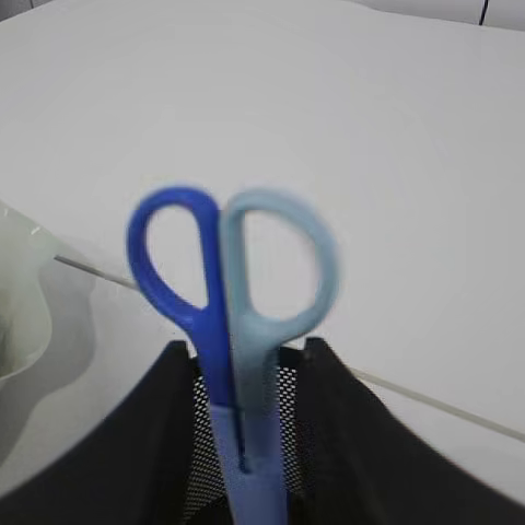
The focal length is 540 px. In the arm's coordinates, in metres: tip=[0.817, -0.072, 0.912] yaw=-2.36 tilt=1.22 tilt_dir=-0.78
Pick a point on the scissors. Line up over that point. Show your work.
Scissors: at (229, 284)
Spot straight below the gripper: (242, 354)
Offset right in the image ≈ -0.003 m
Offset up in the image ≈ 0.001 m
Image right, in the arm's axes = (cos(yaw), sin(yaw)) = (cos(-2.36), sin(-2.36)) = (-0.710, -0.704)
Image up, in the arm's axes = (-sin(yaw), cos(yaw)) = (0.704, -0.710)
Move = offset right × image right + offset up × image up = -0.003 × (-0.710, -0.704) + 0.001 × (0.704, -0.710) = (0.003, 0.001) m
Target = tip + move = (0.817, -0.072) + (0.003, 0.001) = (0.820, -0.071) m
Length of the move = √(0.003² + 0.001²) = 0.003 m
Lined up to begin with (within 0.02 m)? 0.003 < 0.02, so yes
